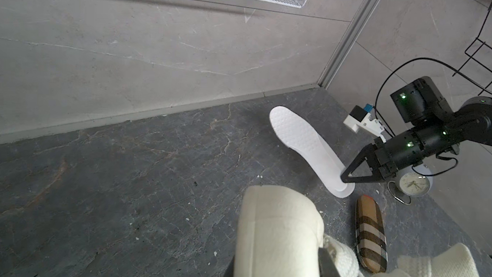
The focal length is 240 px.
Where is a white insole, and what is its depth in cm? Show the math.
Position in the image: (298, 135)
Endpoints: (272, 109), (352, 191)
Size in the image = sqrt((352 - 272)^2 + (191 - 109)^2) = 115 px
Actual size: about 23.8 cm
Distance = focal length * actual size / size in the image = 240 * 23.8 / 115 = 49.7 cm
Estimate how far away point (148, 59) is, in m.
0.462
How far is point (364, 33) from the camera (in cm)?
83.9
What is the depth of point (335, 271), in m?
0.082
